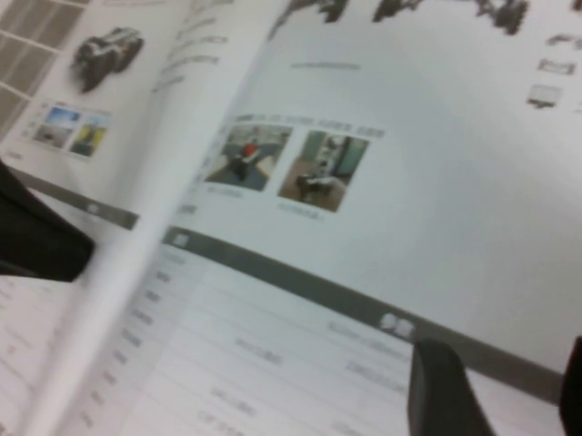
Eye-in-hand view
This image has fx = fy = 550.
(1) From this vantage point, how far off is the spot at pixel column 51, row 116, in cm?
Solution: 35.9 centimeters.
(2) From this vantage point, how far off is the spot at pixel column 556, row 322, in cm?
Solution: 13.0 centimeters.
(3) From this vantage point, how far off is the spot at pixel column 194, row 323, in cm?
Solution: 18.2 centimeters.
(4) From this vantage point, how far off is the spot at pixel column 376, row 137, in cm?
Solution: 17.2 centimeters.
